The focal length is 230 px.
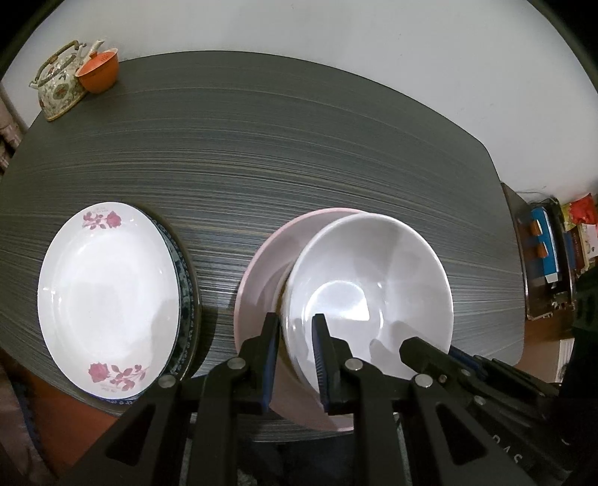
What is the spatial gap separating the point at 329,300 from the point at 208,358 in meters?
0.126

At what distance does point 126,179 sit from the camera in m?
0.206

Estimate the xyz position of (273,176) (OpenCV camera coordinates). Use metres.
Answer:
(-0.028, -0.087, 0.245)

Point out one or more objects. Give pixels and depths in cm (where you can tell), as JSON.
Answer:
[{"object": "orange cup", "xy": [99, 73]}, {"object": "low wooden shelf", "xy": [532, 288]}, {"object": "dark striped table", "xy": [262, 150], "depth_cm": 25.0}, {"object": "flowered teapot", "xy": [60, 90]}]

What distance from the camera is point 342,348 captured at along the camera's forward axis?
0.089 metres

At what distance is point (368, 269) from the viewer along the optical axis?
0.162 meters

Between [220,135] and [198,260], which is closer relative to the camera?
[198,260]

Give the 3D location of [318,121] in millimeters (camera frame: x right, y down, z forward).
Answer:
(27, -186, 281)

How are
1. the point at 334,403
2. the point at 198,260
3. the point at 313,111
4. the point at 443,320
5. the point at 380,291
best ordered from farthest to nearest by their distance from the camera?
the point at 313,111
the point at 198,260
the point at 380,291
the point at 443,320
the point at 334,403

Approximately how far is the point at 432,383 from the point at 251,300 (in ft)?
0.377

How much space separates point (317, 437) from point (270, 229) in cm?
23.2

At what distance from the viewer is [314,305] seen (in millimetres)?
159

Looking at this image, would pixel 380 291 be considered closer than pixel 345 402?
No

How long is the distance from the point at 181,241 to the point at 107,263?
8.9cm

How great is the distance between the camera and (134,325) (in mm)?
164

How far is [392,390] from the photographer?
65mm

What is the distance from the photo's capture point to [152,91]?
239 millimetres

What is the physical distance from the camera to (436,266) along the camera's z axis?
0.441 ft
